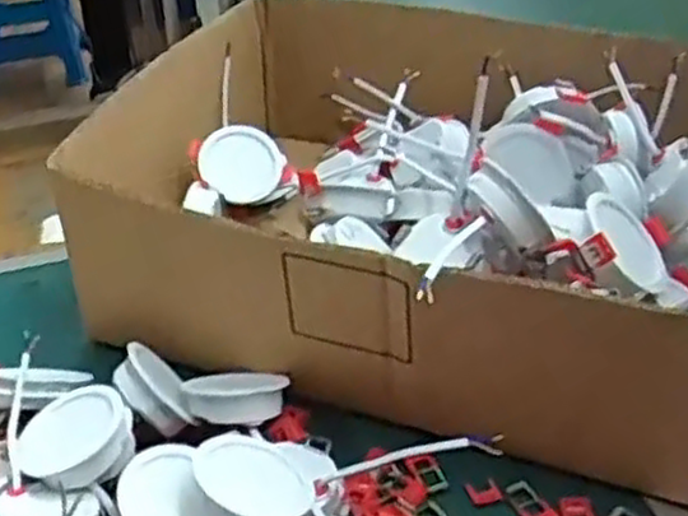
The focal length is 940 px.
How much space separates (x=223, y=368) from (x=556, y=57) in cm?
38.1

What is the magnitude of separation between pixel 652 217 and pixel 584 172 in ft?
0.207

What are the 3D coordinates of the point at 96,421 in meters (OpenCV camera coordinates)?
(-0.156, 0.103, 0.583)

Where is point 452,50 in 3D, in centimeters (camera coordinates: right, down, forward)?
(9.9, -19.0, 86.4)

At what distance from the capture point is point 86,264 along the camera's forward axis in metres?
0.671

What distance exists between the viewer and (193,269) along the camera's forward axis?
62.8cm

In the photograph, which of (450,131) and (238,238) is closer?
(238,238)

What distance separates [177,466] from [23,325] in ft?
0.856

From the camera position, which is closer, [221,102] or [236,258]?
[236,258]

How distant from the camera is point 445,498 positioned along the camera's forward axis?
0.607 m

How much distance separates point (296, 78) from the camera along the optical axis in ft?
3.083

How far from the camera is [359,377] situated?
2.128 feet

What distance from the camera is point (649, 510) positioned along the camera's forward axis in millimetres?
600

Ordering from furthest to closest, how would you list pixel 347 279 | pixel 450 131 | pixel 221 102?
pixel 221 102 > pixel 450 131 > pixel 347 279

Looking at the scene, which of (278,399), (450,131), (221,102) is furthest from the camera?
(221,102)

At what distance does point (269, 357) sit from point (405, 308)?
12.8cm

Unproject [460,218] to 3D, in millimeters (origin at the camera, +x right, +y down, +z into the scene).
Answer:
(77, -27, 639)

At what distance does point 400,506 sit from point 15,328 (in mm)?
353

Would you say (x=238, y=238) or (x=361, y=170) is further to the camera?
(x=361, y=170)

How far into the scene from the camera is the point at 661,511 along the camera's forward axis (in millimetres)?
601

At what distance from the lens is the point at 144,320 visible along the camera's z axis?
2.229 ft

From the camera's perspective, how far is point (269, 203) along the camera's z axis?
0.827 meters

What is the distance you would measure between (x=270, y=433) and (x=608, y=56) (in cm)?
39.5
